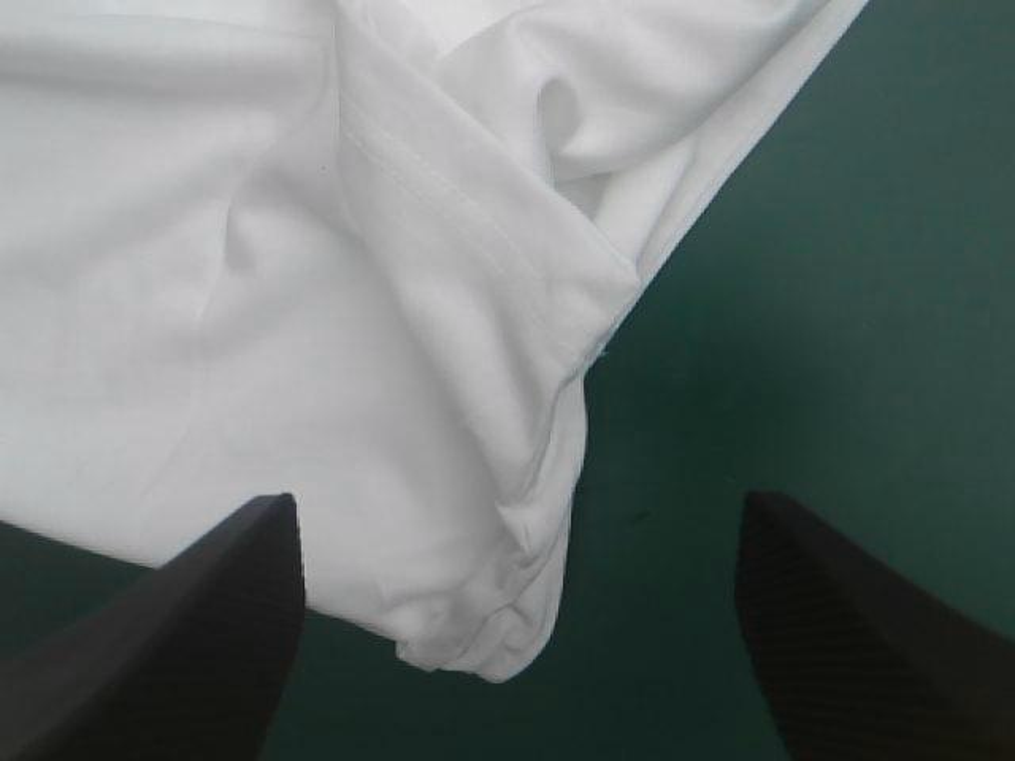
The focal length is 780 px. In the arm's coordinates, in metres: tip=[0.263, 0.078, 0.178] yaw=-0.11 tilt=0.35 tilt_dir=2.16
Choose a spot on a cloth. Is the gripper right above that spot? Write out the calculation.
Cloth: pixel (329, 246)
Where the gripper would land: (576, 451)
Gap right in the picture ≈ -0.079 m
Gap up in the picture ≈ 0.050 m
Picture right, in the arm's axes = (cos(yaw), sin(yaw)) = (cos(-0.11), sin(-0.11)) = (0.994, -0.110)
Picture up, in the arm's axes = (-sin(yaw), cos(yaw)) = (0.110, 0.994)
Move = gap right × picture right + gap up × picture up = -0.079 × (0.994, -0.110) + 0.050 × (0.110, 0.994) = (-0.073, 0.058) m
Goal = tip + move = (0.263, 0.078) + (-0.073, 0.058) = (0.190, 0.136) m
Length of the move = √((-0.073)² + 0.058²) = 0.093 m
Lined up (within 0.02 m)? 0.093 ≥ 0.02, so no
